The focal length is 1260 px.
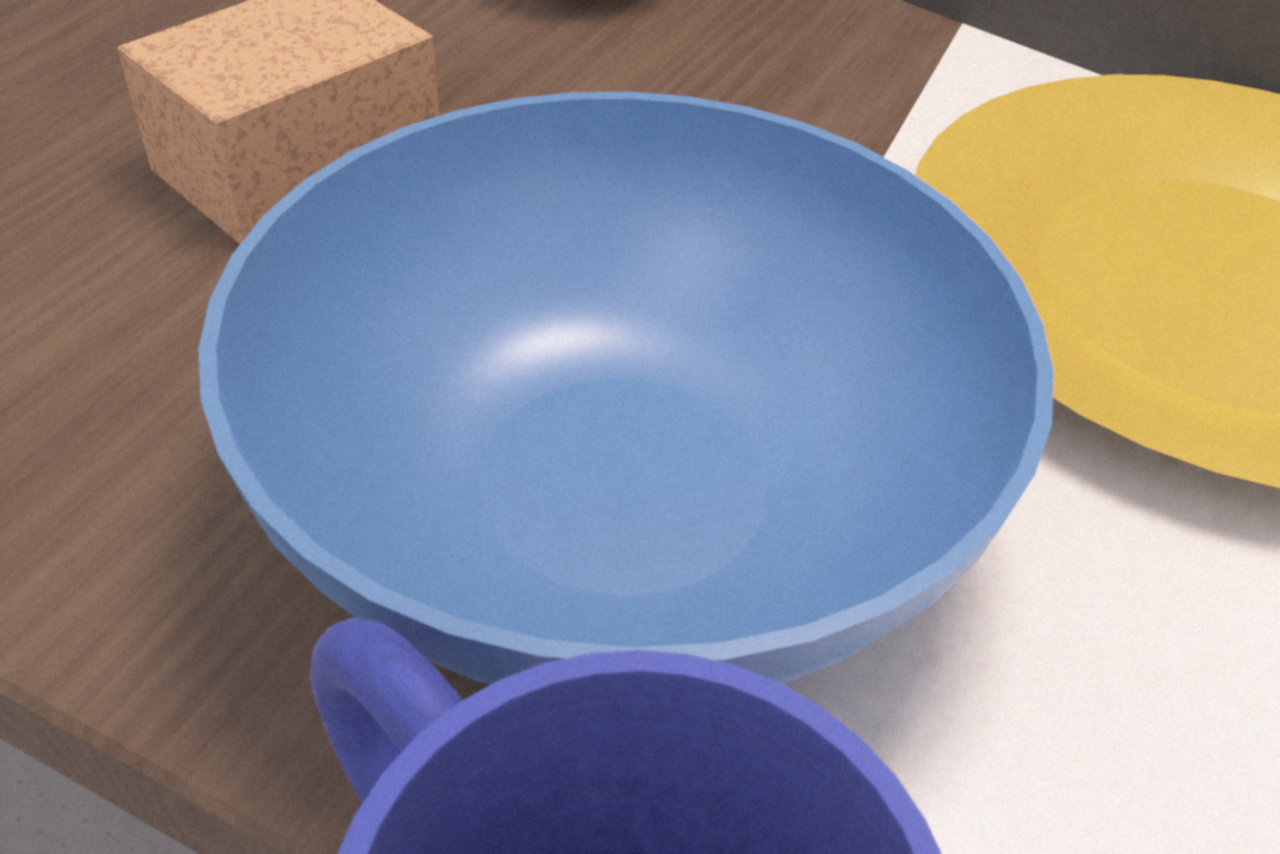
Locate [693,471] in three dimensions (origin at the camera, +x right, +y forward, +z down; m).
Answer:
(0.012, 0.275, 0.010)

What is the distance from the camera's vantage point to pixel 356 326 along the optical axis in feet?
0.902

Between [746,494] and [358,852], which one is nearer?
[358,852]

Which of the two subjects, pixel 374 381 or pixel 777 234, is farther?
pixel 777 234

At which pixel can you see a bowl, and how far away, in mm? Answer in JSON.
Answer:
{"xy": [625, 385], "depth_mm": 293}

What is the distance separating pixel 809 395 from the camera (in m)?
0.287

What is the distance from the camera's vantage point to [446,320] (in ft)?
0.952

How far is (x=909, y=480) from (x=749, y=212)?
0.263ft

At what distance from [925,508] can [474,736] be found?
12.8cm

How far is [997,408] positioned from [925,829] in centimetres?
12.4

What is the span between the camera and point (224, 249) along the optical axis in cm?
32.9

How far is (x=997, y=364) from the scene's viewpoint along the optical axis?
251 millimetres

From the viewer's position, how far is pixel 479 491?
0.268 m

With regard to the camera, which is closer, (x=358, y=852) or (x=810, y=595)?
(x=358, y=852)

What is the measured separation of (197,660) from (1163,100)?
0.310m

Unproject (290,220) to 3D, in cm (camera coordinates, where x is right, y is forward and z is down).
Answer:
(-7.2, 25.8, -4.2)

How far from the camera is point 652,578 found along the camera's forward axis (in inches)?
9.98

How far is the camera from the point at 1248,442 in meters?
0.277
